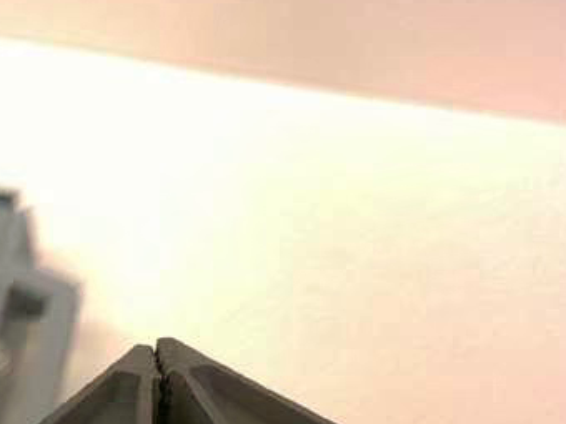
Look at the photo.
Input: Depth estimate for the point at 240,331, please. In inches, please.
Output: 17.8
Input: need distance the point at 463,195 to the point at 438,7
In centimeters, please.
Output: 13.4
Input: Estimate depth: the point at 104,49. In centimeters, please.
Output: 55.3
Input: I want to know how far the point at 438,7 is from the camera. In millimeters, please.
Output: 537
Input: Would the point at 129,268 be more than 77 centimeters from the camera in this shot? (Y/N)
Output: N
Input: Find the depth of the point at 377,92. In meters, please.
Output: 0.592
